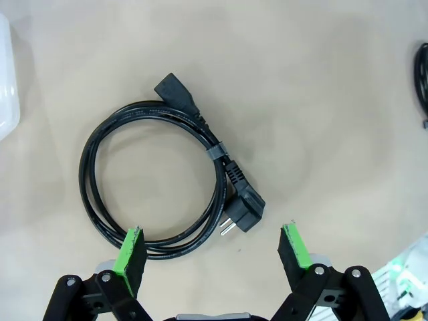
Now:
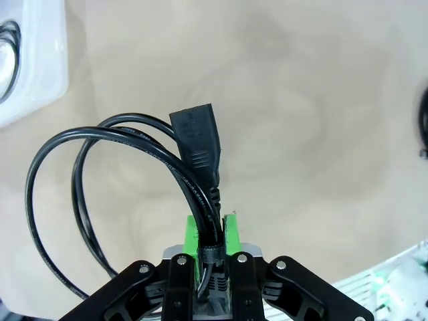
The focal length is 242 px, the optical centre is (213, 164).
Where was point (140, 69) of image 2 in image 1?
[91, 84]
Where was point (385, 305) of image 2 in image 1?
[407, 292]
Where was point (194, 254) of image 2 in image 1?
on the gripper
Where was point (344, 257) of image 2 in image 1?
[360, 255]
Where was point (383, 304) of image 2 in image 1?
[404, 291]
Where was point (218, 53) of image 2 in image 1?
[177, 50]
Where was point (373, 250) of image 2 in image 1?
[389, 241]
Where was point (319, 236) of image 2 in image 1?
[329, 239]
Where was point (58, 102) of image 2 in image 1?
[14, 136]
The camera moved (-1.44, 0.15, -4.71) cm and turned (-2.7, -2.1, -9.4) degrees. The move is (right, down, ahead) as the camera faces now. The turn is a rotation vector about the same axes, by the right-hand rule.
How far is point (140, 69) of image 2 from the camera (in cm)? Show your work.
In image 1: (91, 84)
Lens distortion: too large to triangulate
Depth by eye ≈ 27.2 cm
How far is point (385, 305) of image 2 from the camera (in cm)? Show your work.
In image 1: (407, 292)
Lens distortion: too large to triangulate
Depth by eye ≈ 46.1 cm
